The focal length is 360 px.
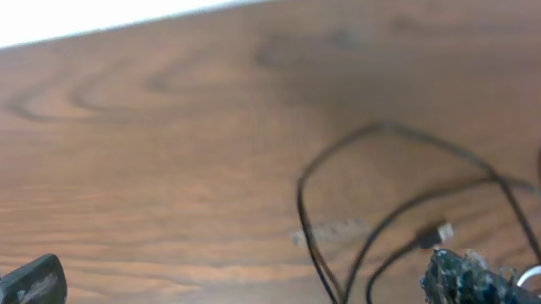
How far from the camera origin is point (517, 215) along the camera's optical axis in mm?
363

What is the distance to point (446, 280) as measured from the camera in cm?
9.0

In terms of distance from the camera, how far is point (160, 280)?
368mm

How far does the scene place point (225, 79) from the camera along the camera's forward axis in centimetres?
43.8

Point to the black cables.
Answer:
(380,128)

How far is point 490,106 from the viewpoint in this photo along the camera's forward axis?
15.76 inches

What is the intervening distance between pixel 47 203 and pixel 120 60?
20.4 centimetres

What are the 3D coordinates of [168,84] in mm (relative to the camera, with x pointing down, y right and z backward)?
(-85, -128, -443)

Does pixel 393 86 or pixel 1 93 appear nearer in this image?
pixel 393 86

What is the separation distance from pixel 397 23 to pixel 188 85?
260 mm

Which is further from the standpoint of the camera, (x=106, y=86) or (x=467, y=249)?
(x=106, y=86)

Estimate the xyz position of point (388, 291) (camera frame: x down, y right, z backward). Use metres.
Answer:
(0.134, 0.112, -0.349)

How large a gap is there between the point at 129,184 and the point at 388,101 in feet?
1.013

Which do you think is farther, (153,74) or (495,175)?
(153,74)

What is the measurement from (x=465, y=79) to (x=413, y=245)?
19.3 centimetres

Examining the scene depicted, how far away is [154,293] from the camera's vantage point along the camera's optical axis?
0.364m

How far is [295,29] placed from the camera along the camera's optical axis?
0.450 metres

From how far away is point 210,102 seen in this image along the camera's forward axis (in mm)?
430
